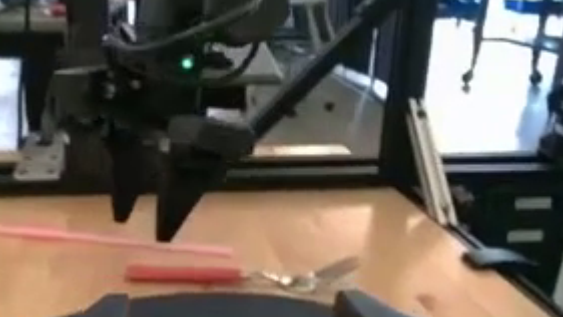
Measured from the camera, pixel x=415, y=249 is 63 cm away.
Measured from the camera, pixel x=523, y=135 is 377 cm away.
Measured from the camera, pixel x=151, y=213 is 66 cm away.
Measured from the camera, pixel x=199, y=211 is 68 cm away.
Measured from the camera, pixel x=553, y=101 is 88 cm away.
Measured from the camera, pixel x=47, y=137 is 80 cm away.
